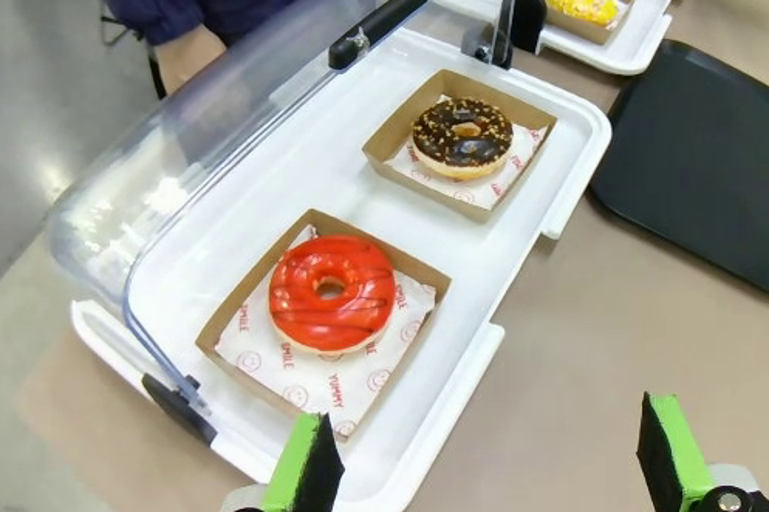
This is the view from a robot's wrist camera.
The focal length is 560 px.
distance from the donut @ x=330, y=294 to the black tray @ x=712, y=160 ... 43.0 centimetres
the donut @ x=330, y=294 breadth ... 8.9 centimetres
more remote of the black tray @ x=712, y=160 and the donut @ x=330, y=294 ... the black tray
